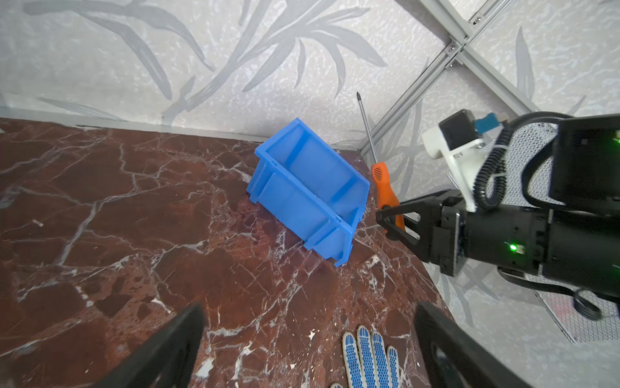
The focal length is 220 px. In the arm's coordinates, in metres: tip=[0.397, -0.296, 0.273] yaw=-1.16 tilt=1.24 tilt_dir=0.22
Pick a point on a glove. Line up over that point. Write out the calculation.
Glove: at (369, 356)
Where the gripper would land: (199, 372)
Offset right in the image: about 0.267 m
Offset up in the image: about 0.027 m
Image right, in the arm's axes = (cos(yaw), sin(yaw)) = (cos(-1.16), sin(-1.16)) = (0.399, -0.917)
Image up, in the arm's axes = (-sin(yaw), cos(yaw)) = (0.917, 0.399)
Move = offset right * image right + offset up * image up = 0.267 * (0.399, -0.917) + 0.027 * (0.917, 0.399) = (0.131, -0.234) m
Goal = tip + move = (0.397, -0.296) + (0.131, -0.234) = (0.528, -0.530) m
Distance to move = sqrt(0.131^2 + (-0.234)^2) = 0.268 m
Lined up before moving (within 0.02 m)? 0.268 >= 0.02, so no
